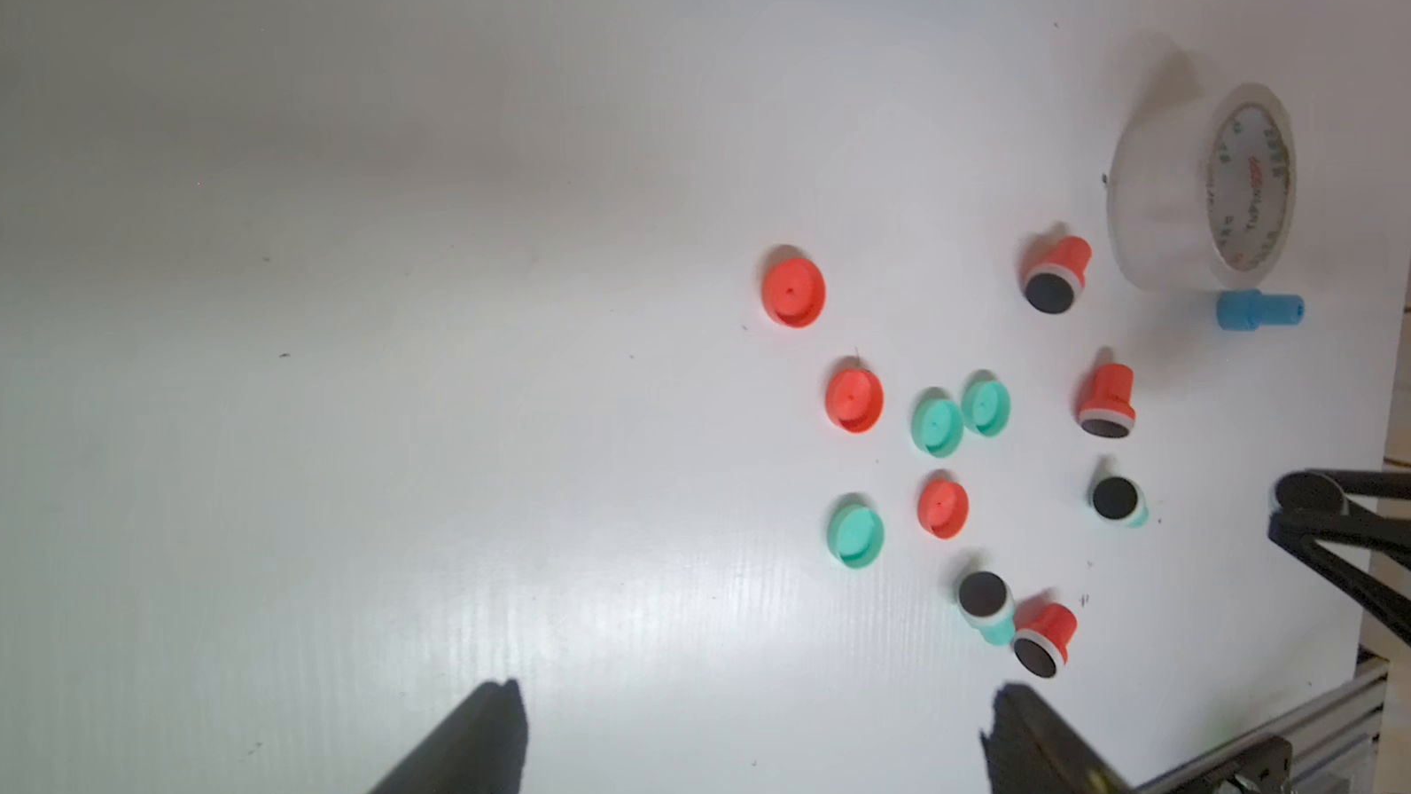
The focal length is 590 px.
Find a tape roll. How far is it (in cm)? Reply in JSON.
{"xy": [1204, 163], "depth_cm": 28.9}
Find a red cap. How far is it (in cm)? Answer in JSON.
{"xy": [791, 293], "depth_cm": 24.3}
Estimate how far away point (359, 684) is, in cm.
19.0
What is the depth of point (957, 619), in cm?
30.8
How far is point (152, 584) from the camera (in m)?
0.166
